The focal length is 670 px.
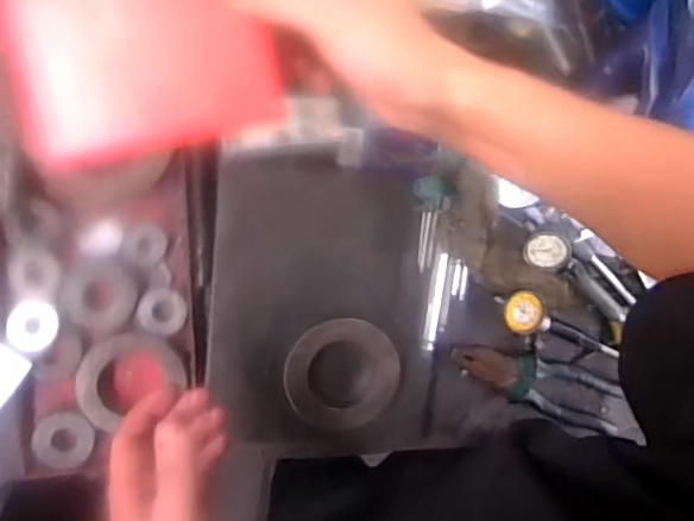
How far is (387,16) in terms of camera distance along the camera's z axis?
1.102ft

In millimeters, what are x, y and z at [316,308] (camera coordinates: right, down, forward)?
(-26, 41, 577)

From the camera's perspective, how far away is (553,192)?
390mm

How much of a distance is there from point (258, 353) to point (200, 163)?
0.17 metres

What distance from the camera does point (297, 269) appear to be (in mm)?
567

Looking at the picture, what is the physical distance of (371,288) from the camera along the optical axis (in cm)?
58.1

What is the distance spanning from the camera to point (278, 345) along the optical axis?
575mm

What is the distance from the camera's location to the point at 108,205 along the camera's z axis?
554mm

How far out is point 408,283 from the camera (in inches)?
22.82

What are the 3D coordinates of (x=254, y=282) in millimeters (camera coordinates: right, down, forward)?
(-77, 18, 562)

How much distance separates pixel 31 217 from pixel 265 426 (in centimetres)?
25.9

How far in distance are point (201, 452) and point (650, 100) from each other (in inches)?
17.66

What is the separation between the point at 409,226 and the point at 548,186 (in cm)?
19.2

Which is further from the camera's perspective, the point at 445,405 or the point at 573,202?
the point at 445,405

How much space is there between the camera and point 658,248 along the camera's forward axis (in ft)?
1.29

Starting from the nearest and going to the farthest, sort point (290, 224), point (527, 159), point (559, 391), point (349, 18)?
point (349, 18)
point (527, 159)
point (290, 224)
point (559, 391)

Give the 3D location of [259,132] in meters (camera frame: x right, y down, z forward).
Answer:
(-0.074, -0.108, 0.565)

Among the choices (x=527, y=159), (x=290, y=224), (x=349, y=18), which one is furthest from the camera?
(x=290, y=224)

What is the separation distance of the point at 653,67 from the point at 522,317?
0.24 m

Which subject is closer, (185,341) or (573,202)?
(573,202)

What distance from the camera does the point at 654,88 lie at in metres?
0.55

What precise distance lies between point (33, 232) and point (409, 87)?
353mm

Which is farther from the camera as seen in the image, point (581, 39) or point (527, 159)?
point (581, 39)
